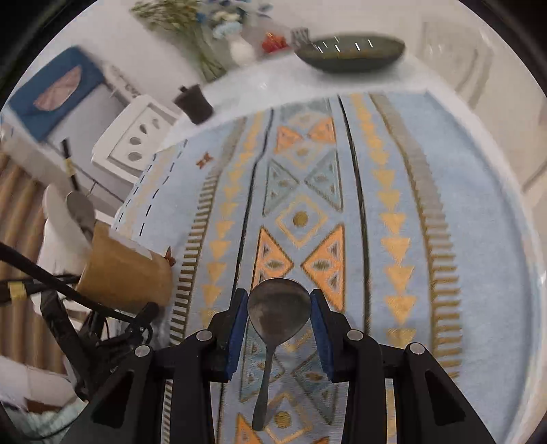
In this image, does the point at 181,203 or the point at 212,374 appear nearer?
the point at 212,374

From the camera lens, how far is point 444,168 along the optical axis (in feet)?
0.564

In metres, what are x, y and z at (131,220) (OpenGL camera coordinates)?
(-0.301, 0.046, -0.371)

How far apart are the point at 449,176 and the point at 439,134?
0.280 feet

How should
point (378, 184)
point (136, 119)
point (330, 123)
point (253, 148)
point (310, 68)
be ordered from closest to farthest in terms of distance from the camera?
point (378, 184) < point (330, 123) < point (253, 148) < point (310, 68) < point (136, 119)

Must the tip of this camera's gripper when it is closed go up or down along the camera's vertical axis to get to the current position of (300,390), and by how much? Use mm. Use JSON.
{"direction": "down", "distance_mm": 93}

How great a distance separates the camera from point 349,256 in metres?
0.183

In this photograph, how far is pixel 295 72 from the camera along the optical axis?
0.420m

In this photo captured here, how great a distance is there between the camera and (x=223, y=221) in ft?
0.851

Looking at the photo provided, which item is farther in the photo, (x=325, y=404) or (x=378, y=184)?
(x=378, y=184)

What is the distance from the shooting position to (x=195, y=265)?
249mm

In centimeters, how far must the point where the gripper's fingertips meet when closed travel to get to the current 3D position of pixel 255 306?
1.3

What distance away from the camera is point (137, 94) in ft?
2.011

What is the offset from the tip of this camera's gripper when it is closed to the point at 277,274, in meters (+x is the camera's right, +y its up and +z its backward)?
(0.002, 0.005, -0.075)

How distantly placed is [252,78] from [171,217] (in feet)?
1.688

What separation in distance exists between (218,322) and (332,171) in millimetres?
205

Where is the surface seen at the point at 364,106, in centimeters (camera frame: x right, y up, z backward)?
(14.8, 22.2, -26.9)

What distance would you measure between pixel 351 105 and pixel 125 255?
39.2 centimetres

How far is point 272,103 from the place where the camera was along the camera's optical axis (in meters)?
0.371

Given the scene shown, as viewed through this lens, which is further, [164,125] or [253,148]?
[164,125]

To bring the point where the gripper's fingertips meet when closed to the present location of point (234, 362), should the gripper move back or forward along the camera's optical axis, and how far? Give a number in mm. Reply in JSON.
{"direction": "back", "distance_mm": 55}

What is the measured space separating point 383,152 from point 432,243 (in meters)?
0.125

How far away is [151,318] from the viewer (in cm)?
22.0

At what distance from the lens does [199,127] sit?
451mm

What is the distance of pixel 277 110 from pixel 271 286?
1.168 feet

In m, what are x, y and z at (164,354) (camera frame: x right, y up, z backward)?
(-0.043, -0.045, -0.066)

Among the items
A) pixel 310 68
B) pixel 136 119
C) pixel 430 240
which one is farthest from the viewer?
pixel 136 119
